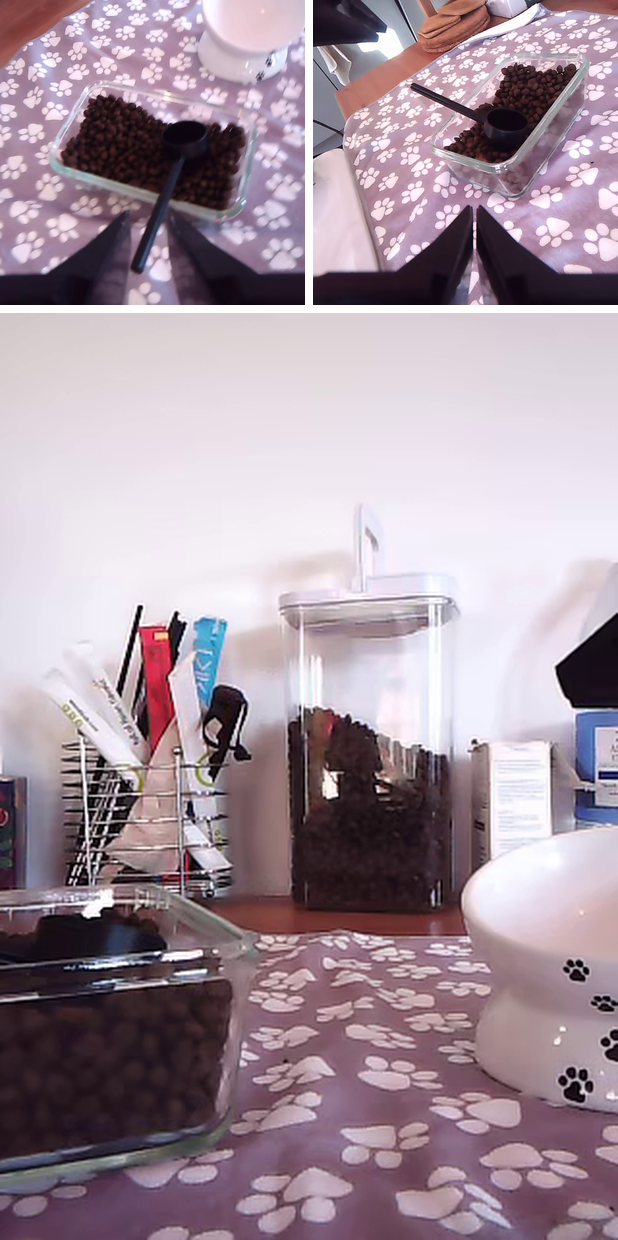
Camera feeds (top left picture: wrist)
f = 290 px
Could you estimate how far the soft mauve cloth near (7,159) is from the camera? Reply in plain English.
Relative to the camera, the soft mauve cloth near (7,159) sits at a depth of 34.2cm.

Camera-wise, the surface at (192,216) or the surface at (298,26), which is closer? Reply in plain English.
Looking at the surface at (192,216) and the surface at (298,26), what sits nearer the lens is the surface at (192,216).

Can you tell me whether the surface at (208,209) or the surface at (283,15) is closer to the camera? Reply in plain English.
When the surface at (208,209) and the surface at (283,15) are compared by distance to the camera, the closer is the surface at (208,209).

What's the z-distance of the surface at (15,197) from the camera? Reply in plain English.
From the viewpoint of this photo, the surface at (15,197) is 31.5cm away.

Estimate how far the soft mauve cloth near (7,159) lies from the surface at (192,216) in the physical scene. Reply in plain English.
The distance of the surface at (192,216) from the soft mauve cloth near (7,159) is about 23.0cm.

